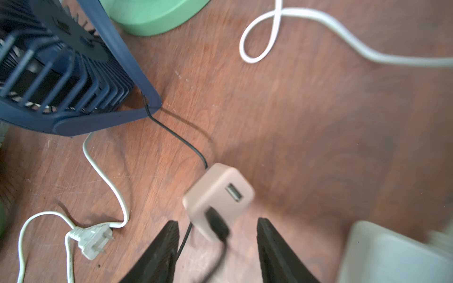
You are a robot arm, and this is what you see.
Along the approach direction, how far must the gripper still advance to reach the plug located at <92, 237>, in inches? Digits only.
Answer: 1.7
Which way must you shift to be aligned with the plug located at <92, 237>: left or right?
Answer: left
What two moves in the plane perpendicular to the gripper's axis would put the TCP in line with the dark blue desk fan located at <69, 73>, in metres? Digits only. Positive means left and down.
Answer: [0.121, -0.076]
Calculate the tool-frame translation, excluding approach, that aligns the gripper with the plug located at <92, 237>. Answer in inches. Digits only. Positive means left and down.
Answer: [5.4, 2.9]
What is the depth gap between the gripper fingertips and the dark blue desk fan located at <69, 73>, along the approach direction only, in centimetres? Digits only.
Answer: 7.0
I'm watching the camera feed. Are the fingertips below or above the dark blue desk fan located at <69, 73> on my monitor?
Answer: below
